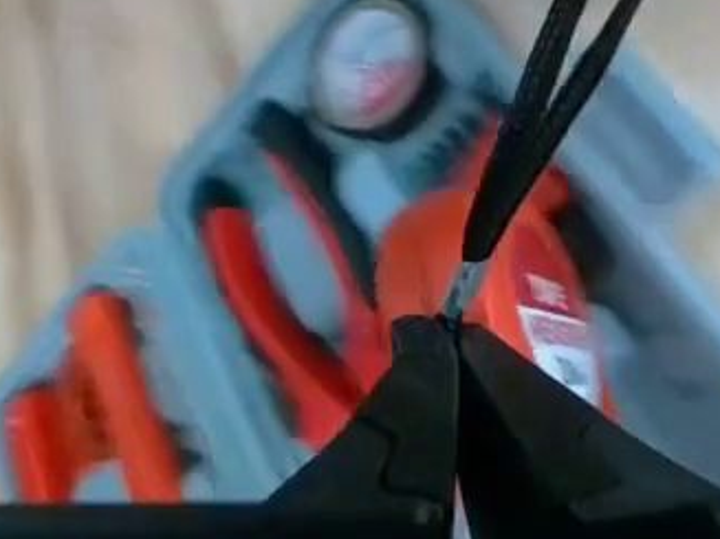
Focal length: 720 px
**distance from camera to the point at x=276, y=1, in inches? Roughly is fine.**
It's about 9 in away.

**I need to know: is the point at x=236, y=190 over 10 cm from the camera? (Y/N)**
Y

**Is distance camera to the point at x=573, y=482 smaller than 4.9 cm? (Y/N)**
N

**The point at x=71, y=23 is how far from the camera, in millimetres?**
That's 302 mm.

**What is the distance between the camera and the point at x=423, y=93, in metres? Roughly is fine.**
I'd estimate 0.19 m.

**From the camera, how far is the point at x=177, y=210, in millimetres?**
I'd estimate 238 mm.

